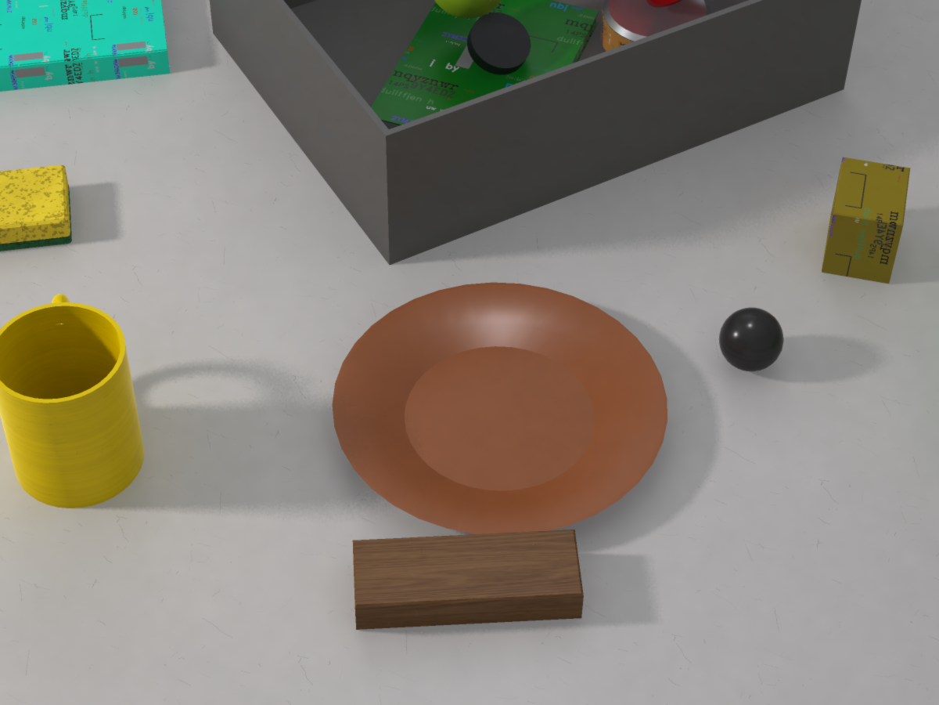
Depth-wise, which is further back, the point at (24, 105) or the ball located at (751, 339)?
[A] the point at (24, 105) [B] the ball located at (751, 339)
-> A
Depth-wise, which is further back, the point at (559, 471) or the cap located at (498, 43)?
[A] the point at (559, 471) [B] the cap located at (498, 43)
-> B
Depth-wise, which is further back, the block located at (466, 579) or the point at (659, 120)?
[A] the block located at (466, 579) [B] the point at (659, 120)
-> B
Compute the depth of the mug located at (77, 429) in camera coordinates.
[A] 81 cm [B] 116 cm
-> B
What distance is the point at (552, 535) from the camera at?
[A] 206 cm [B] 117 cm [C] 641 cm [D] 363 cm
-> B
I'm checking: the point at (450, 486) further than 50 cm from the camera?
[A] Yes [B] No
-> A
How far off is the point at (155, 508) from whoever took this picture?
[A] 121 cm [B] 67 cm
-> A
